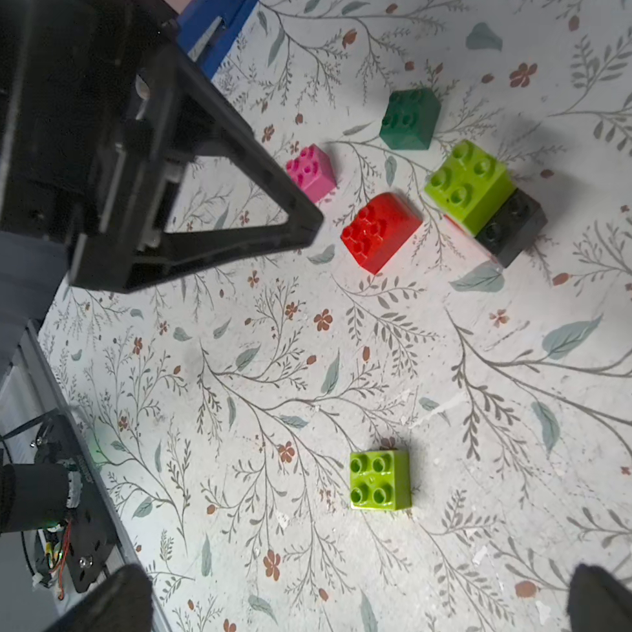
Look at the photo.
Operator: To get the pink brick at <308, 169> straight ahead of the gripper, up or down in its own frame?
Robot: up
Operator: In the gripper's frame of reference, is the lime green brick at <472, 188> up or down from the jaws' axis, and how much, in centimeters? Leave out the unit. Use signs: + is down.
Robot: -5.6
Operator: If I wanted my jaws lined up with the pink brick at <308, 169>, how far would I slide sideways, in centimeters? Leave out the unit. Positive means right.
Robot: -4.8
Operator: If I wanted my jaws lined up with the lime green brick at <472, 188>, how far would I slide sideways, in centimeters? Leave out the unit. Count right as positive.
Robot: 5.1
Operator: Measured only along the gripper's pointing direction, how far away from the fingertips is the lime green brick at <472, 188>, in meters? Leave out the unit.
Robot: 0.161
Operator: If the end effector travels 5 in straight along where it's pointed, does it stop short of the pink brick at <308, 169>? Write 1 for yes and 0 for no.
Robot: 1
